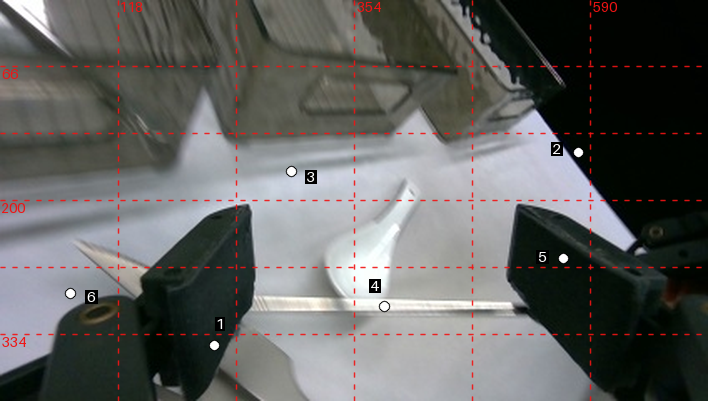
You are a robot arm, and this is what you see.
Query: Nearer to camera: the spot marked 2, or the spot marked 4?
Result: The spot marked 4
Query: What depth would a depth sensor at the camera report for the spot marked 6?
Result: Approximately 0.143 meters
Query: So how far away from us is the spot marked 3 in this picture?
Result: Approximately 0.234 meters
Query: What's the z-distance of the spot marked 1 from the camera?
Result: Approximately 0.076 meters
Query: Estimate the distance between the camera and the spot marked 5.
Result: Approximately 0.080 meters
